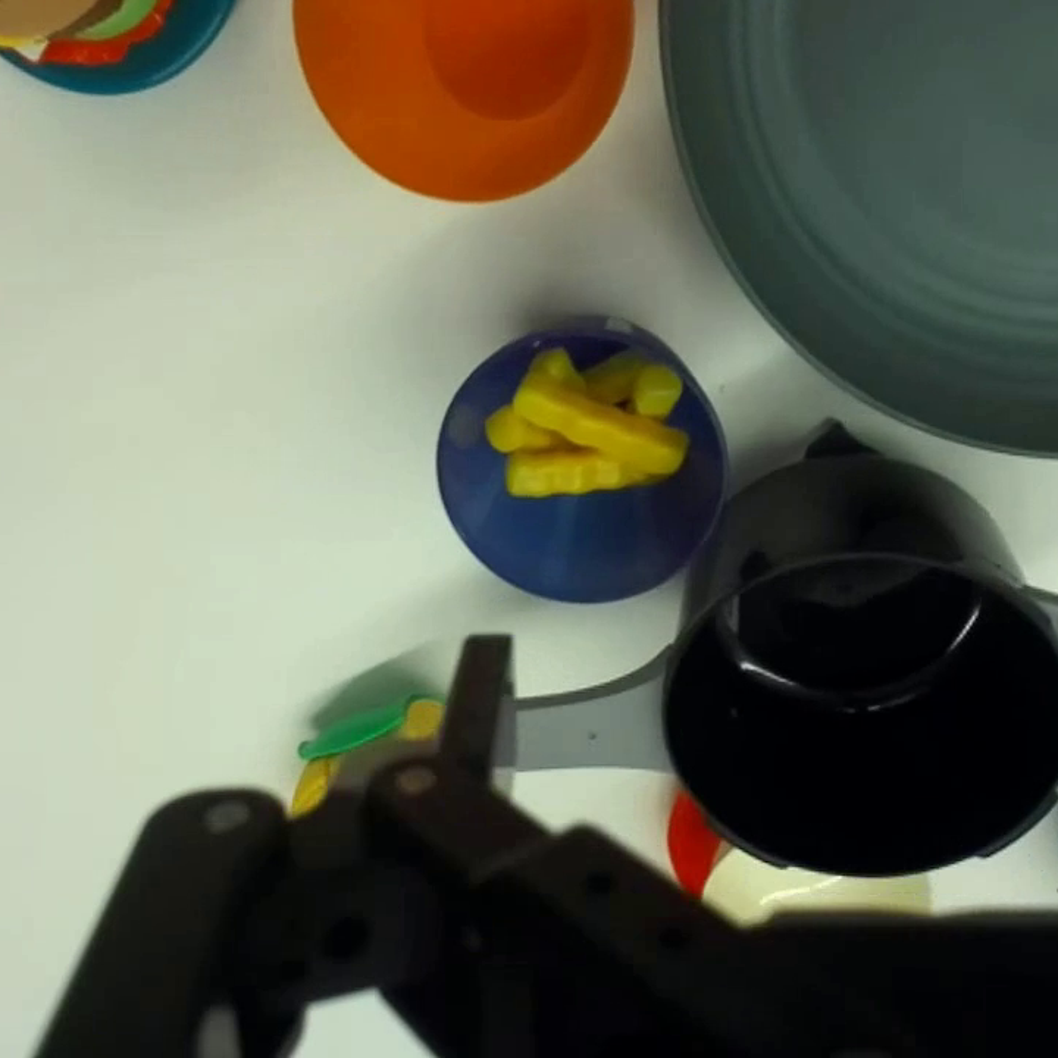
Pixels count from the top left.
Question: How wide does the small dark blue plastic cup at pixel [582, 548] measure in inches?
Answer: Approx. 3.4 inches.

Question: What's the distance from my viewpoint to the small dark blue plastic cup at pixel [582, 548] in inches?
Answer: Approx. 13.7 inches.

